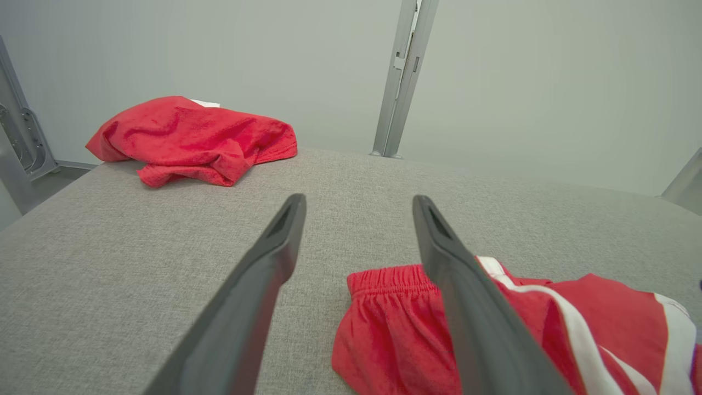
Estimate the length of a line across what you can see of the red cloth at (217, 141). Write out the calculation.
Actual size ~ 27.5 cm
Edge pixels: (87, 143), (295, 140)
Apparent size = sqrt((295 - 87)**2 + (143 - 140)**2) = 208 px
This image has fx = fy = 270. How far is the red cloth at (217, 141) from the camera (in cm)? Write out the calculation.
Depth = focal length * actual size / apparent size = 270 * 27.5 / 208 = 35.7 cm
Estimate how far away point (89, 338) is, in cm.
16.3
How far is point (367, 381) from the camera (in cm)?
15.2
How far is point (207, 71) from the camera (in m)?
0.660
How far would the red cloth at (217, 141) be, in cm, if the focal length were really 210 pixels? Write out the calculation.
Depth = focal length * actual size / apparent size = 210 * 27.5 / 208 = 27.8 cm
